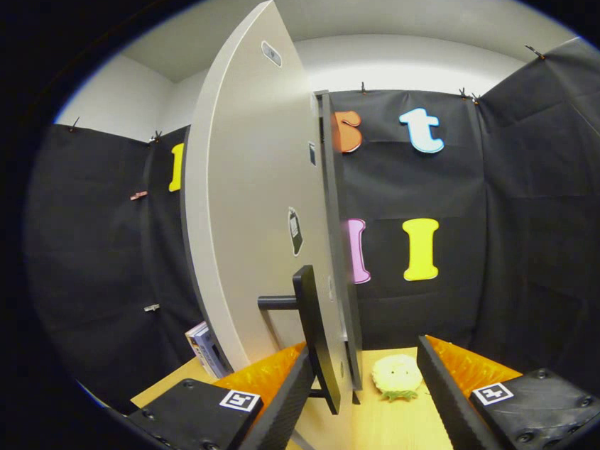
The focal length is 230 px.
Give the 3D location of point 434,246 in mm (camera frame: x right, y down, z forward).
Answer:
(593, 105, 903)

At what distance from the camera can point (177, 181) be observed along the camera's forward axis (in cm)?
116.6

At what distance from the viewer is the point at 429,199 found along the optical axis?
0.907 meters

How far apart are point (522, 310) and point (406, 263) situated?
0.598 metres

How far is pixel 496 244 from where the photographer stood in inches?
30.10

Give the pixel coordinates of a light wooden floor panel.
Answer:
(386, 434)

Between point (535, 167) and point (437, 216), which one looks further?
point (437, 216)

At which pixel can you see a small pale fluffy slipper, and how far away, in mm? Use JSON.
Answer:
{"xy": [397, 375], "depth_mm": 486}

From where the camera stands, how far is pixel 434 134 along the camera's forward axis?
892 mm

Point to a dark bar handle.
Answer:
(315, 335)

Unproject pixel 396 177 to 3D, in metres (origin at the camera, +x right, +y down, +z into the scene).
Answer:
(0.413, -0.248, 0.946)

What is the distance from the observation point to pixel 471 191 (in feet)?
2.784

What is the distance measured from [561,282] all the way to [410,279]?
2.197ft

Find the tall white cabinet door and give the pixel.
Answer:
(251, 213)

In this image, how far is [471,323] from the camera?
2.778 ft

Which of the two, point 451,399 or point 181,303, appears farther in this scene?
point 181,303

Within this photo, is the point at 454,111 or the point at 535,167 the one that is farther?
the point at 454,111

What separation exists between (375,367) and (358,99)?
4.295 feet

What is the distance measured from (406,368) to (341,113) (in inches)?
48.08

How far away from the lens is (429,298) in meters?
0.909

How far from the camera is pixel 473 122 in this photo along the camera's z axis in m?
0.826
